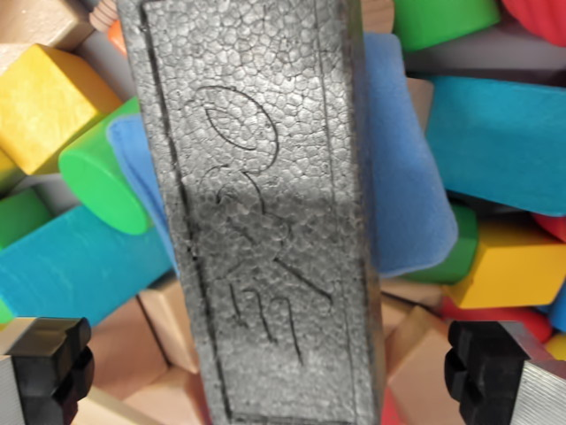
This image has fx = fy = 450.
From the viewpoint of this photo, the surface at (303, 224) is 4.3 in away.
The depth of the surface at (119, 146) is 5.8 in.
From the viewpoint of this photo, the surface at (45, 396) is 3.7 in away.
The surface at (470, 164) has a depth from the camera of 7.0 in.
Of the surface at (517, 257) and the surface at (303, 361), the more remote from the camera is the surface at (517, 257).
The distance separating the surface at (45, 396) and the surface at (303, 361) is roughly 2.4 in.
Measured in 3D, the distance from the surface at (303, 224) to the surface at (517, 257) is 4.7 in.
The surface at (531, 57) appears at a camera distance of 7.6 in.
